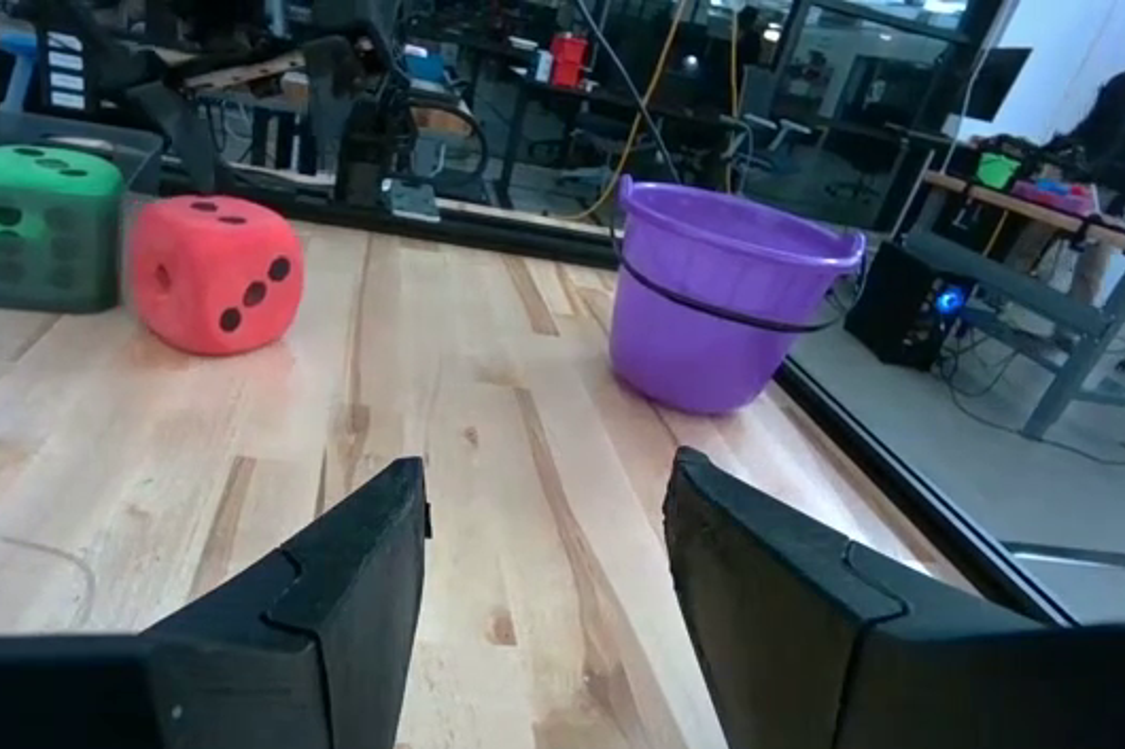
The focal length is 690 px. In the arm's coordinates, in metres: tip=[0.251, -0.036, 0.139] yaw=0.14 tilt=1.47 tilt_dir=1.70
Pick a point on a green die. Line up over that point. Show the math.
Green die: pixel (43, 202)
Spot straight below the gripper: below the image
Gap right in the image ≈ -0.266 m
Gap up in the image ≈ 0.315 m
Image right, in the arm's axes = (cos(yaw), sin(yaw)) = (cos(0.14), sin(0.14)) = (0.990, 0.140)
Image up, in the arm's axes = (-sin(yaw), cos(yaw)) = (-0.140, 0.990)
Move = gap right × image right + gap up × image up = -0.266 × (0.990, 0.140) + 0.315 × (-0.140, 0.990) = (-0.307, 0.275) m
Goal = tip + move = (0.251, -0.036) + (-0.307, 0.275) = (-0.056, 0.239) m
Length of the move = √((-0.307)² + 0.275²) = 0.412 m
Already lined up (within 0.02 m)? 0.412 ≥ 0.02, so no
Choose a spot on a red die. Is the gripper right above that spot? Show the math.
Red die: pixel (219, 266)
Spot straight below the gripper: below the image
Gap right in the image ≈ -0.160 m
Gap up in the image ≈ 0.308 m
Image right, in the arm's axes = (cos(yaw), sin(yaw)) = (cos(0.14), sin(0.14)) = (0.990, 0.140)
Image up, in the arm's axes = (-sin(yaw), cos(yaw)) = (-0.140, 0.990)
Move = gap right × image right + gap up × image up = -0.160 × (0.990, 0.140) + 0.308 × (-0.140, 0.990) = (-0.202, 0.283) m
Goal = tip + move = (0.251, -0.036) + (-0.202, 0.283) = (0.049, 0.247) m
Length of the move = √((-0.202)² + 0.283²) = 0.348 m
Lined up (within 0.02 m)? 0.348 ≥ 0.02, so no
